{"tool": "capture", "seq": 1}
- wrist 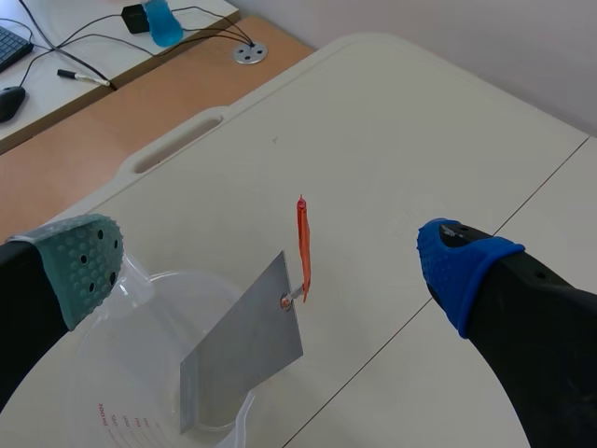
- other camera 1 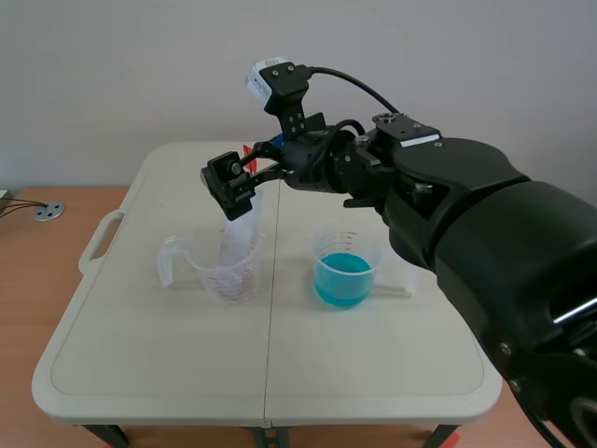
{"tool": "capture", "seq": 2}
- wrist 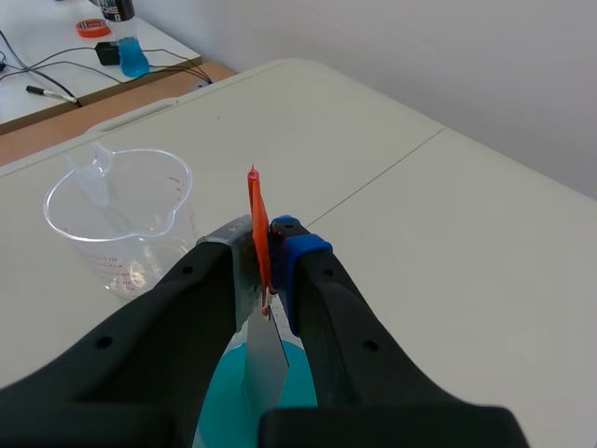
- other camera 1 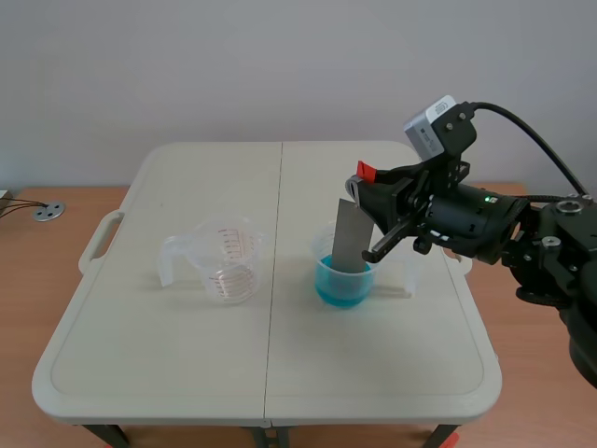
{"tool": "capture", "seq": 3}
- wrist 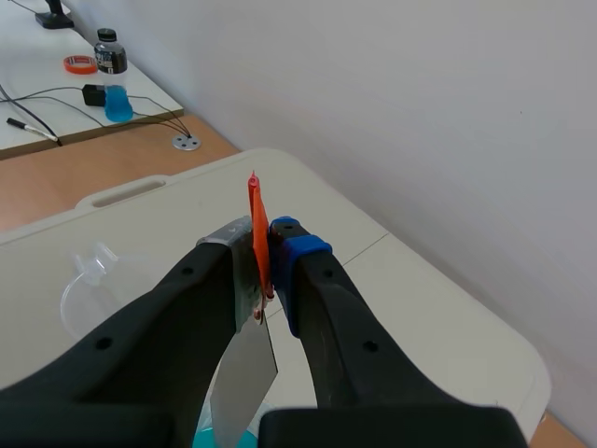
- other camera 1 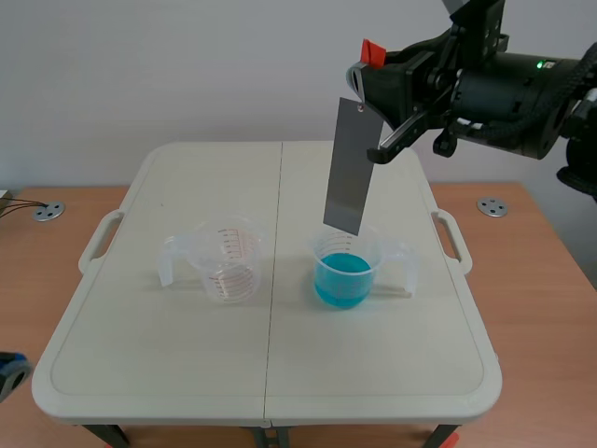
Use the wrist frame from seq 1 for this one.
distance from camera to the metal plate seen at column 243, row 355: 16.6 centimetres
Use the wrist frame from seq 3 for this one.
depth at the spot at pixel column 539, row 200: 52.5 centimetres
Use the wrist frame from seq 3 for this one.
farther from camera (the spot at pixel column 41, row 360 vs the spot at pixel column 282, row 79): the spot at pixel column 282, row 79
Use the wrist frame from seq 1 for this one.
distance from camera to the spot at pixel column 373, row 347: 25.0 centimetres
